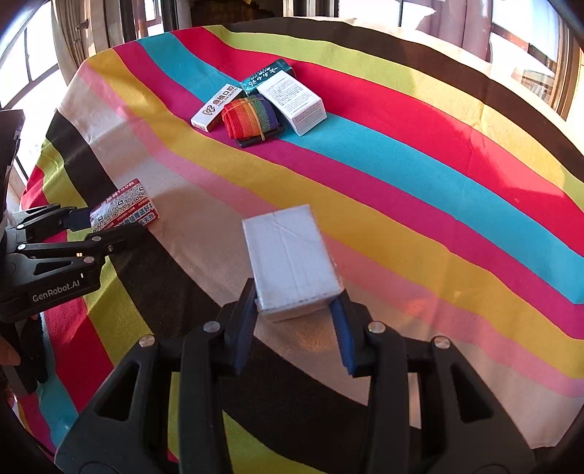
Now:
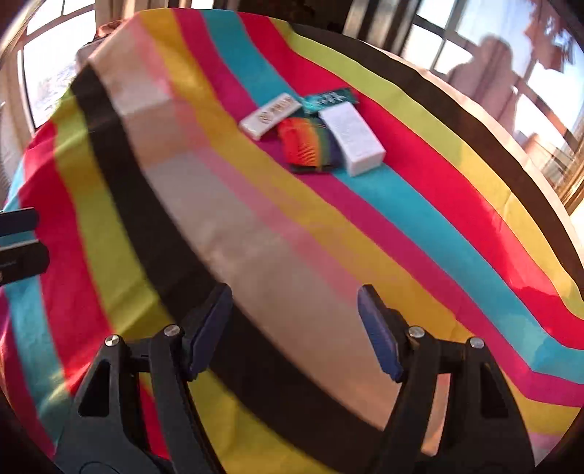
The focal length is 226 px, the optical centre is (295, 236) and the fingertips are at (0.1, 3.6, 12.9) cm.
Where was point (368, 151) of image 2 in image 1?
[304, 105]
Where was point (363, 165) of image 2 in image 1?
[305, 120]
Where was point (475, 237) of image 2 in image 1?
[451, 159]
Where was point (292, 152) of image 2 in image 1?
[233, 130]
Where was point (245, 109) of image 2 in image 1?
[193, 108]
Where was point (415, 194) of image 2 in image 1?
[372, 133]
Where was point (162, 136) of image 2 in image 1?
[124, 151]
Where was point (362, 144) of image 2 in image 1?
[297, 101]
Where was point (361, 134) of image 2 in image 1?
[296, 93]
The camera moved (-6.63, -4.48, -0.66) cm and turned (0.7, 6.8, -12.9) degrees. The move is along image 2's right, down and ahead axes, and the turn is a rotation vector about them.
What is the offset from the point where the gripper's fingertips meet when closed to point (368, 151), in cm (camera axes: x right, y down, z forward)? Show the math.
Same point in image 1: (304, 105)
Lens distortion: large, but it has little effect on this depth
With the camera's turn undone = (304, 105) rotated by (-0.7, -6.8, 12.9) degrees = (306, 112)
Parallax in x = 306 - 368 = -62 px
Pixels from centre = 306 - 295 = 11 px
Depth = (focal length * move right - pixels from centre * move ahead) / parallax = (226 * (-6.63) - 11 * (-0.66)) / (-62) = (-1498.38 - (-7.26)) / (-62) = -1491.12 / (-62) = 24.1 cm
Right of the camera ≈ 8.5 cm
Down from the camera ≈ -9.9 cm
Offset = (right, down, depth) - fingertips = (8.5, -9.9, 24.1) - (0.1, 3.6, 12.9) = (8.4, -13.5, 11.2) cm
Between the fingers? no
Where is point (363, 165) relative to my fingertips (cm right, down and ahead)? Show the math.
Same point in image 1: (305, 120)
Lens distortion: small
With the camera's turn undone = (305, 120) rotated by (-0.7, -6.8, 12.9) degrees = (303, 126)
Parallax in x = 303 - 363 = -60 px
Pixels from centre = 303 - 295 = 8 px
Depth = (focal length * move right - pixels from centre * move ahead) / parallax = (226 * (-6.63) - 8 * (-0.66)) / (-60) = (-1498.38 - (-5.28)) / (-60) = -1493.1 / (-60) = 24.9 cm
Right of the camera ≈ 7.9 cm
Down from the camera ≈ -8.4 cm
Offset = (right, down, depth) - fingertips = (7.9, -8.4, 24.9) - (0.1, 3.6, 12.9) = (7.8, -12.0, 12.0) cm
Between the fingers? no
